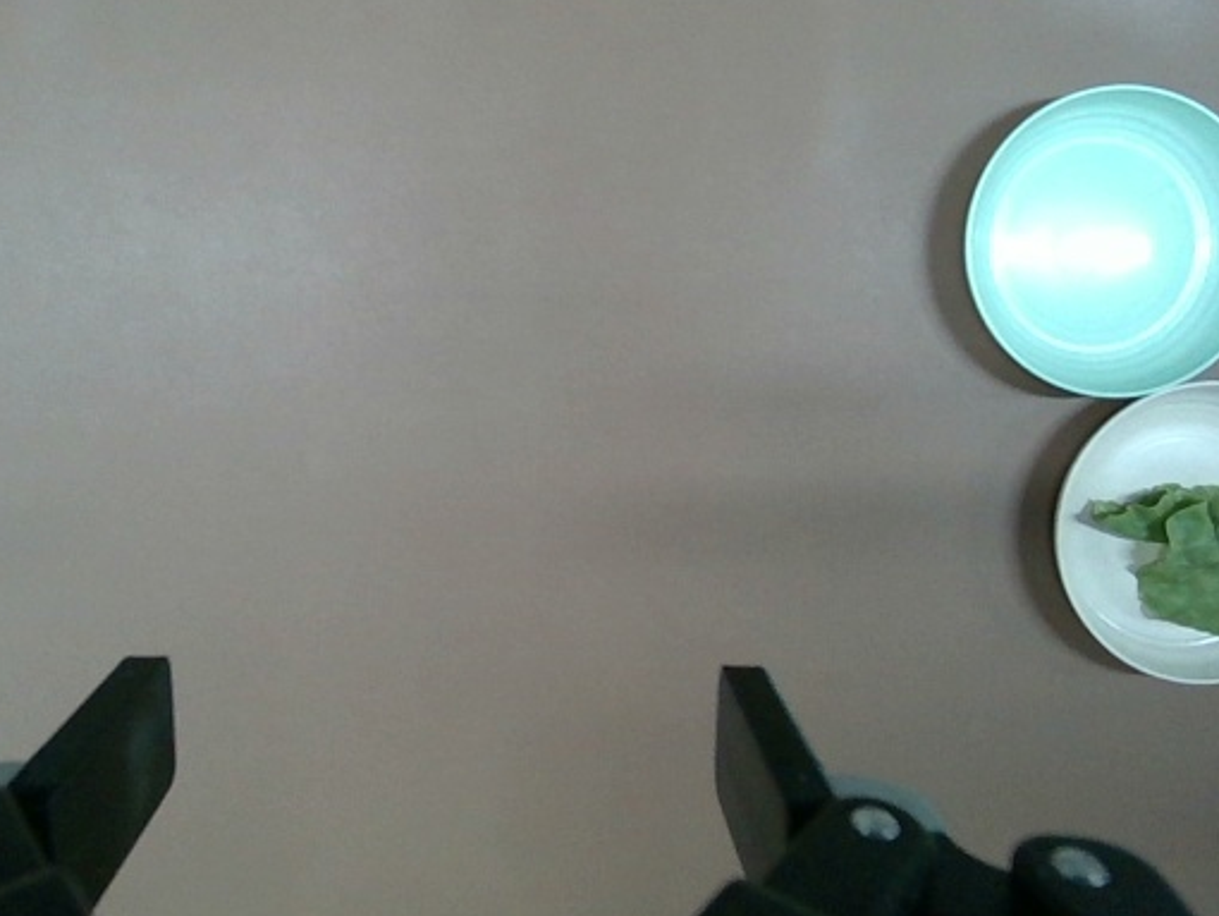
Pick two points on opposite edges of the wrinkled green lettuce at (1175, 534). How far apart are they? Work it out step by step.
Physical size ≈ 9.2 cm
Edges: (1175, 486), (1175, 623)
Apparent size = 623 - 486 = 137 px
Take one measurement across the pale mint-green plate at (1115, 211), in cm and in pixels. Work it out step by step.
Physical size ≈ 19.8 cm
Edges: (1113, 87), (1113, 395)
Apparent size = 395 - 87 = 308 px
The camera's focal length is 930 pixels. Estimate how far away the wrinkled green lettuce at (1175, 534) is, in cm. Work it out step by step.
Distance from the camera = focal length × physical size / apparent size = 930 × 9.2 / 137 = 62.5 cm
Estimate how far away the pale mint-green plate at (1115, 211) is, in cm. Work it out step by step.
Distance from the camera = focal length × physical size / apparent size = 930 × 19.8 / 308 = 59.8 cm
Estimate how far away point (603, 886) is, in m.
0.627
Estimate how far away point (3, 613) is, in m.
0.617
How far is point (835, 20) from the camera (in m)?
0.603
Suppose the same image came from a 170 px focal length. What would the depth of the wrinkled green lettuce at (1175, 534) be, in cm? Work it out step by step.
Distance from the camera = focal length × physical size / apparent size = 170 × 9.2 / 137 = 11.4 cm
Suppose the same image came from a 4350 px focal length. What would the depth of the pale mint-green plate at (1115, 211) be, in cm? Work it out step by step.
Distance from the camera = focal length × physical size / apparent size = 4350 × 19.8 / 308 = 279.6 cm
